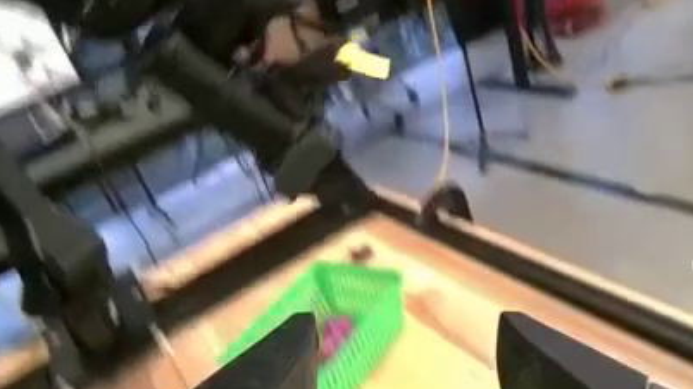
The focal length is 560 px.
Operator: How far into the scene is pixel [407, 71], counting from the camera (m)? A rough figure will do.
Robot: I'd say 3.8 metres.
Operator: How far does pixel [633, 107] sit from pixel [190, 131] (m)? A rough figure will do.
Robot: 2.4 metres or so.
Operator: Next: pixel [419, 85] or pixel [633, 107], which is closer to the camera?
Robot: pixel [633, 107]
Operator: Find out if pixel [107, 382] is farther than 0.3 metres from the camera
(yes/no)
Robot: yes
